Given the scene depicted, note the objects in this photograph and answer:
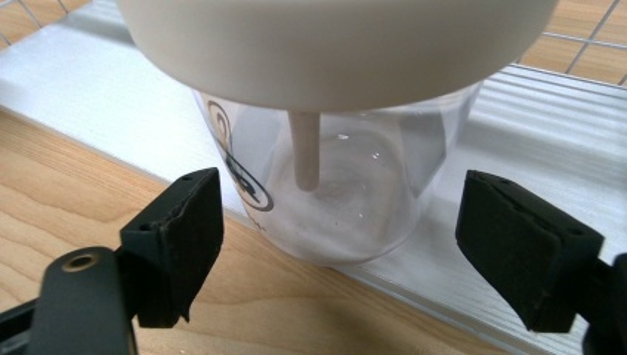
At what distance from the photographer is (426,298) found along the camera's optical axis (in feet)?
0.372

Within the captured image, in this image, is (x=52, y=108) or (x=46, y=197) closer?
(x=46, y=197)

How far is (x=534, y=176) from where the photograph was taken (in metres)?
0.139

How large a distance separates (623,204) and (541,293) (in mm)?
102

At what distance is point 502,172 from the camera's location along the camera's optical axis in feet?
0.465

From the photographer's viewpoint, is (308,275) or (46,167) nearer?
(308,275)

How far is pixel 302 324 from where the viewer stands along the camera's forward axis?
125 millimetres

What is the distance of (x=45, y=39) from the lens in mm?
240

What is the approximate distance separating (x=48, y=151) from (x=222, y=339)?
0.159 m

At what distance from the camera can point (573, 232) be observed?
6.3cm

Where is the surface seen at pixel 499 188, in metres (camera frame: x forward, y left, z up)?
(0.081, -0.047, -0.003)

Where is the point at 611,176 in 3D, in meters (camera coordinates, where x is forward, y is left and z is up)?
(0.138, -0.129, 0.000)

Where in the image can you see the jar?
(333,178)

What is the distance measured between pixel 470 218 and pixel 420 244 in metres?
0.037

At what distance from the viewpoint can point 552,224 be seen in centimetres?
6.5

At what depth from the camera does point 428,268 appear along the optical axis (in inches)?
4.67

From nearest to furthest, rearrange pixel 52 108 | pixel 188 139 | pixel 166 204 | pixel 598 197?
pixel 166 204 → pixel 598 197 → pixel 188 139 → pixel 52 108

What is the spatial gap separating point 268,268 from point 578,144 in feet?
0.505
